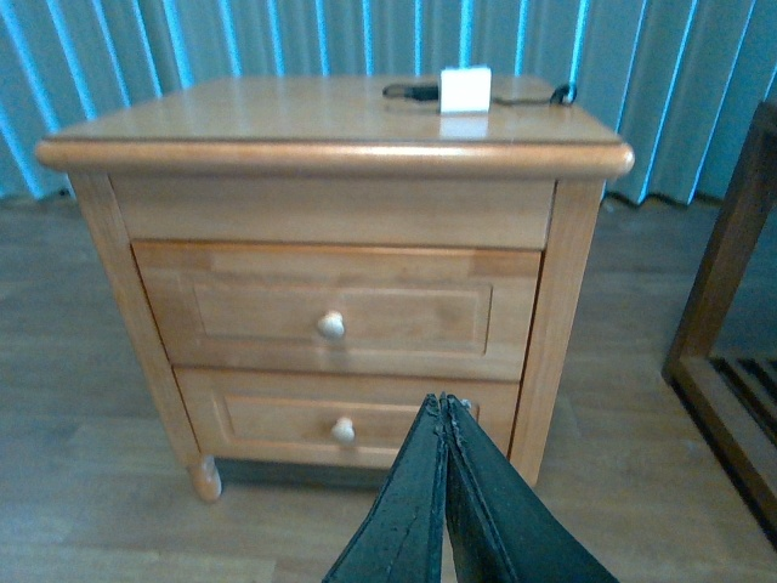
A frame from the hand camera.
The dresser at (334, 243) sideways from the fingers: how far (mm)? Count right as positive. -57
Suppose you drive the end effector forward by 500 mm. Would you still come up short of the dresser at (334, 243)? No.
